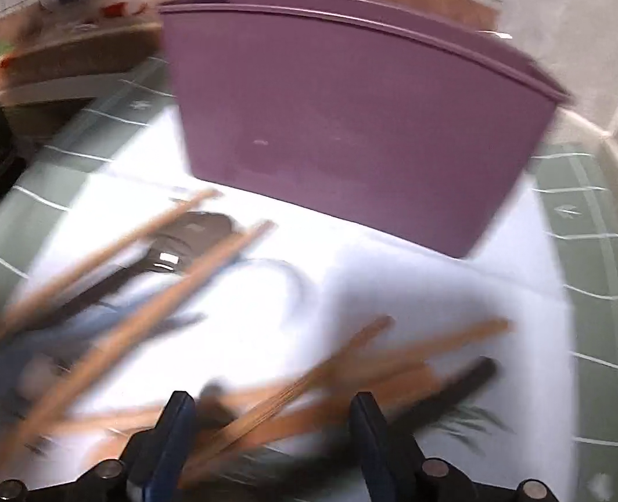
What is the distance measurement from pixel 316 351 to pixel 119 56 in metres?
0.378

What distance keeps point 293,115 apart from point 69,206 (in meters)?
0.140

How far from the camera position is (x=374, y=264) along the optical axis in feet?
0.574

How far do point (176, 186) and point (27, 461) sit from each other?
0.165 m

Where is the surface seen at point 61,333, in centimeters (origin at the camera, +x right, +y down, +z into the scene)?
(-11.4, 3.5, 13.3)

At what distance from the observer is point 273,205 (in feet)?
0.638

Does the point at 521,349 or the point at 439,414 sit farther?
the point at 521,349

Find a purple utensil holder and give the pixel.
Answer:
(351, 133)

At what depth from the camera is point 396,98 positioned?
133 mm

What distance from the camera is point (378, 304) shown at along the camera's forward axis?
0.526 ft

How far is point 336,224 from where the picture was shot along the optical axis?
7.46 inches

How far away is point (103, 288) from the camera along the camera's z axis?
0.149 m

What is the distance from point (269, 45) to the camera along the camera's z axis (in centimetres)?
13.2

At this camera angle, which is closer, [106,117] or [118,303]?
[118,303]

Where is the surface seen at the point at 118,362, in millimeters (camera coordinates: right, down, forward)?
(-79, 45, 129)

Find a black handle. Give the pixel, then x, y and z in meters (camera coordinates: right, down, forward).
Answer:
(449, 388), at (0.062, 0.056, 0.136)

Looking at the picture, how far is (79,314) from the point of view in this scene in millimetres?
140

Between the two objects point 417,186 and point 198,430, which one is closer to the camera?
point 198,430

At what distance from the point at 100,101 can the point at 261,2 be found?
15.8 centimetres
